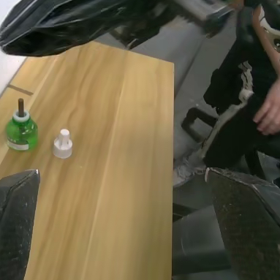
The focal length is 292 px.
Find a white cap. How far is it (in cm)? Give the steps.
Position in the image: (61, 143)
Endpoints: (62, 128), (62, 158)
Apparent size = 158 - 128 = 30 px
True size: about 4.2 cm
Depth = focal length * true size / apparent size = 292 * 4.2 / 30 = 40.9 cm
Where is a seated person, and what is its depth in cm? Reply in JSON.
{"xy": [277, 105], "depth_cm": 78.9}
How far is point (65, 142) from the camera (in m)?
0.389
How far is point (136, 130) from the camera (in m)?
0.468
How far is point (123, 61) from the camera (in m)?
0.604
